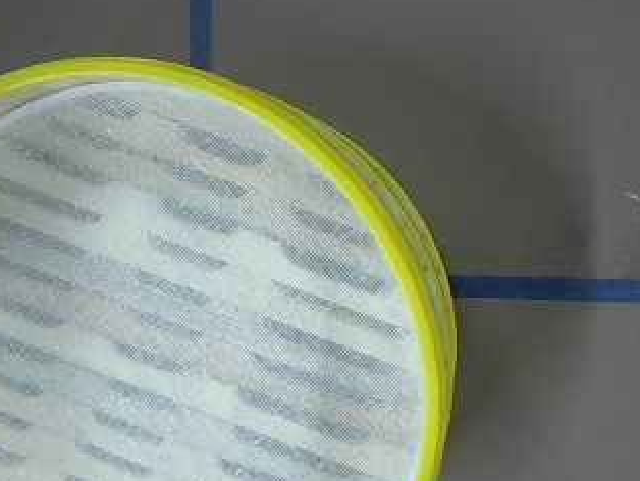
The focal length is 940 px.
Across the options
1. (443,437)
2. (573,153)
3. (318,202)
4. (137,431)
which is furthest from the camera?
(573,153)

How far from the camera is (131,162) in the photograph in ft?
1.159

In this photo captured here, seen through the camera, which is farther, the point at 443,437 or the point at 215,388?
the point at 215,388

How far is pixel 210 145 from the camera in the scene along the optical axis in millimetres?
345

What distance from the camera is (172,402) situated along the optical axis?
359mm

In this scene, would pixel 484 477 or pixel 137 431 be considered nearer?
pixel 137 431

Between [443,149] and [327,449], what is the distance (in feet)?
0.480

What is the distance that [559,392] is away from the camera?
1.357 feet

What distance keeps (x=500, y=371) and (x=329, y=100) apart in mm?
144

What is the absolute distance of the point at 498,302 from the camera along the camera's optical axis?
0.417 metres

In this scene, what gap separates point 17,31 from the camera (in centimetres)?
45.4

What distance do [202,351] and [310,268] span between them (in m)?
0.052

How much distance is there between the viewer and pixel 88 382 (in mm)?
366

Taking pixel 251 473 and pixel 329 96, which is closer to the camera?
pixel 251 473

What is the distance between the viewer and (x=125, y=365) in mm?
363

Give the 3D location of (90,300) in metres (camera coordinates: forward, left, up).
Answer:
(0.364, 0.084, -0.023)

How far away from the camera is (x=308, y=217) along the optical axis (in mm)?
341

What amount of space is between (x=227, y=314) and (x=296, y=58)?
13.5 centimetres

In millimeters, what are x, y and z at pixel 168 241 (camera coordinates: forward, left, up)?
(356, 55, -1)

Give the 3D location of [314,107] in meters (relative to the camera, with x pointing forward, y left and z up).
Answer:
(0.428, 0.002, 0.060)

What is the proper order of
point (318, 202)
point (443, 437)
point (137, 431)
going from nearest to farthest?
point (443, 437), point (318, 202), point (137, 431)

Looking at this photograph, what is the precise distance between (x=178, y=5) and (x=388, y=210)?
18.2cm

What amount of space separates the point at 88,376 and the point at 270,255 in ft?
0.275
